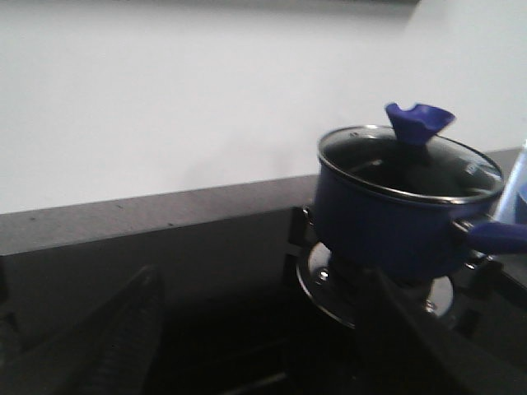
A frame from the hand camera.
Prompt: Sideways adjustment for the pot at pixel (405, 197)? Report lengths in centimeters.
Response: Right 11 cm.

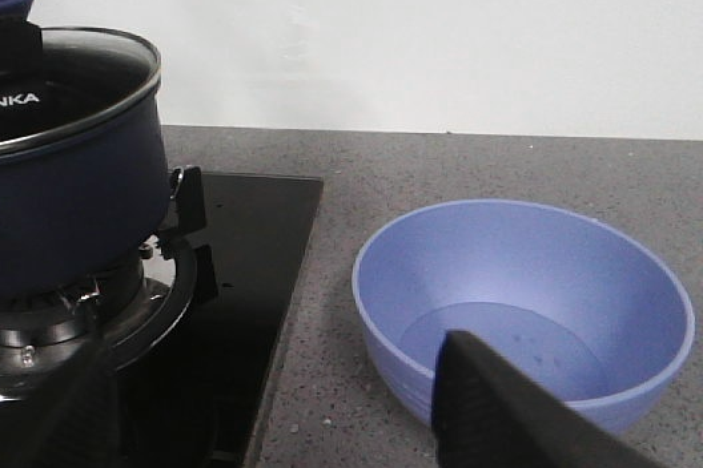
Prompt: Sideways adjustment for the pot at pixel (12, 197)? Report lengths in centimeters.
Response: Left 12 cm.

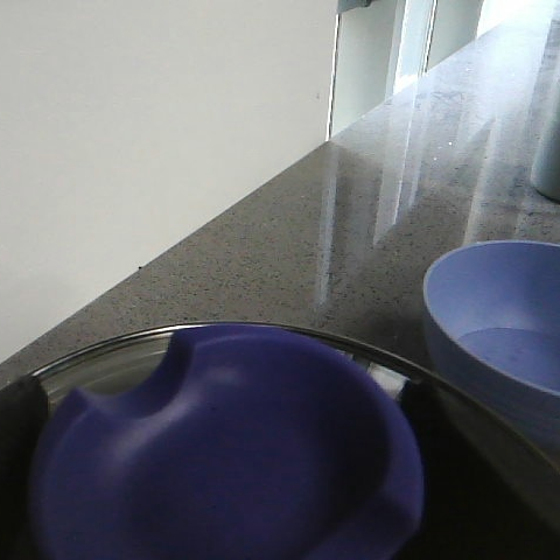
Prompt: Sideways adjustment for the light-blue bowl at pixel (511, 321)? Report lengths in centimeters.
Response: Right 20 cm.

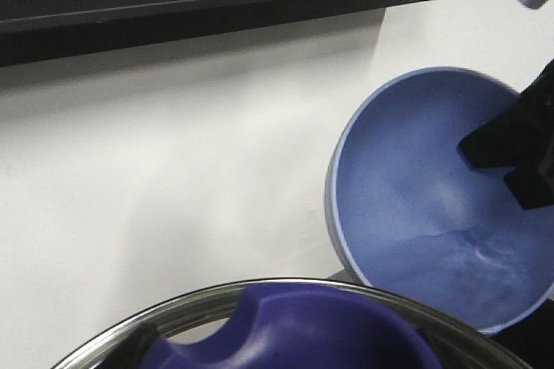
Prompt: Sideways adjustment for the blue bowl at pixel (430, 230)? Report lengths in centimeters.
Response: Right 10 cm.

